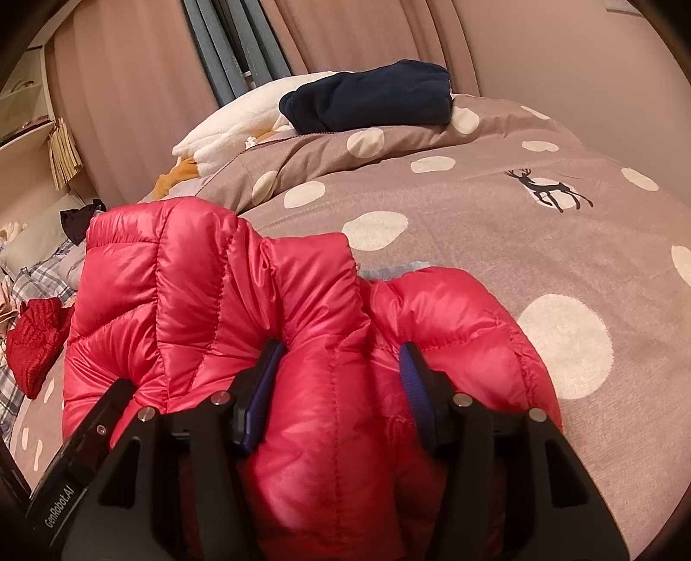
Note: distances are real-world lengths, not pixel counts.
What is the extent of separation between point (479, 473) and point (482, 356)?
0.168 ft

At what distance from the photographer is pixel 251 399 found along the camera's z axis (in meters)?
0.073

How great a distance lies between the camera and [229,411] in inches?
2.69

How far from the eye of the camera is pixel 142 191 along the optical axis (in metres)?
1.124

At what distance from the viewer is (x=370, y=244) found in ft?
0.765

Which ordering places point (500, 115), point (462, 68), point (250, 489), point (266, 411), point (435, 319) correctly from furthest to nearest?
point (462, 68) > point (500, 115) > point (435, 319) > point (266, 411) > point (250, 489)

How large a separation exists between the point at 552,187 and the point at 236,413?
1.048ft

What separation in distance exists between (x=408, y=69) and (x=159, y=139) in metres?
1.291

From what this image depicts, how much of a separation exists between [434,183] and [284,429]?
29.4cm

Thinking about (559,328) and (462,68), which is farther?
(462,68)

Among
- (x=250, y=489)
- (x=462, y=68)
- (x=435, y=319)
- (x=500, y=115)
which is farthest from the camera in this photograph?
(x=462, y=68)

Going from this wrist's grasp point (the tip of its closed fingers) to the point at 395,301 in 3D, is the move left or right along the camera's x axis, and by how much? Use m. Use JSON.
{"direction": "right", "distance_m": 0.022}

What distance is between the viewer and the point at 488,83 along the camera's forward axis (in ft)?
2.885

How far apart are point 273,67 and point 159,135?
689 mm

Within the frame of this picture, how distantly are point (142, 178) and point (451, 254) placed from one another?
1612 millimetres

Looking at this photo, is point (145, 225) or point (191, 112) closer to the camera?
point (145, 225)

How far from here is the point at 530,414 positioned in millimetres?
60

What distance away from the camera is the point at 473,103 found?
0.395m

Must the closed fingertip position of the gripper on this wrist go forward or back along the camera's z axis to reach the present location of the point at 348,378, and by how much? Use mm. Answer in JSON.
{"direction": "back", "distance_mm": 42}

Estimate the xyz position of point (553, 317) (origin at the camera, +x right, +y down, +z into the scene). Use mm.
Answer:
(122, 21, 121)

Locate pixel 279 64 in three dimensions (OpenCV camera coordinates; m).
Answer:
(-0.294, -0.951, 0.843)

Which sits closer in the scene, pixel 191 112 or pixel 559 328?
pixel 559 328

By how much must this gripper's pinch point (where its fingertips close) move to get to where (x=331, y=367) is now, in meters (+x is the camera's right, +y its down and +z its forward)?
(-0.006, -0.007, -0.040)

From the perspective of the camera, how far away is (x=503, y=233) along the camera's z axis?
0.614ft

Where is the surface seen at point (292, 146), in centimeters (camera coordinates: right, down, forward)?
(-9.1, -23.0, 40.4)

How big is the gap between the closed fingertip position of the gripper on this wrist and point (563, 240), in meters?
0.187

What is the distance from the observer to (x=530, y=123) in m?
0.352
